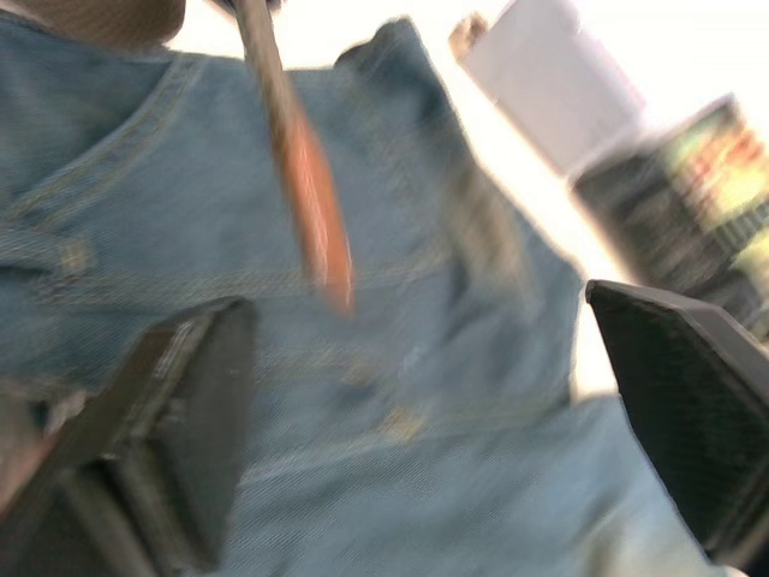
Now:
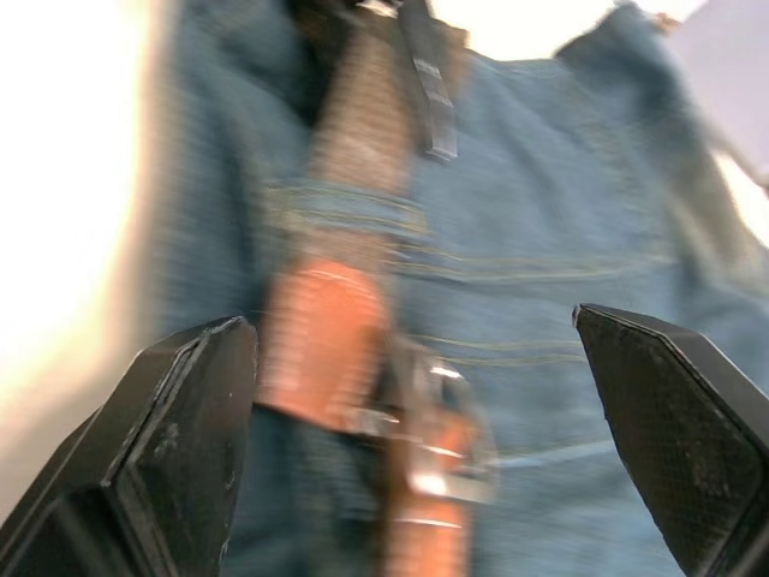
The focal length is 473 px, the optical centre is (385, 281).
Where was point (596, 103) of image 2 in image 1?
[377, 112]
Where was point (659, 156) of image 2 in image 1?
[434, 164]
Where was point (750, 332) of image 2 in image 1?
[509, 326]
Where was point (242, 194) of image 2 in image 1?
out of view
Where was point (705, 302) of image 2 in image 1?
[471, 301]
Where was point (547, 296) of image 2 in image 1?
[286, 310]
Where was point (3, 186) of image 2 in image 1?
out of view
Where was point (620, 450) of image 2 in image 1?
on the gripper
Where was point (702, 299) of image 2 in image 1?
[468, 299]
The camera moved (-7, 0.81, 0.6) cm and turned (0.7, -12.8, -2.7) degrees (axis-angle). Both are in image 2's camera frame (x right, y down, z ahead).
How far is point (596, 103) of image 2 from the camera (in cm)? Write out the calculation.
In image 1: (377, 112)
Lens distortion: small
With the camera's turn undone = (377, 112) rotated by (-0.7, 12.8, 2.7) degrees = (492, 117)
Shift in x = 492 − 596 = -104 px
Pixels from centre = 492 − 385 = 107 px
Depth = (focal length × move right − pixels from centre × move ahead) / shift = (473 × (-7) − 107 × 0.6) / (-104) = (-3311 − 64.2) / (-104) = -3375.2 / (-104) = 32.5 cm
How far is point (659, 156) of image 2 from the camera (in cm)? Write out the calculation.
In image 1: (434, 164)
Lens distortion: small
With the camera's turn undone = (434, 164) rotated by (-0.7, 12.8, 2.7) degrees = (551, 169)
Shift in x = 551 − 659 = -108 px
Pixels from centre = 551 − 385 = 166 px
Depth = (focal length × move right − pixels from centre × move ahead) / shift = (473 × (-7) − 166 × 0.6) / (-108) = (-3311 − 99.6) / (-108) = -3410.6 / (-108) = 31.6 cm
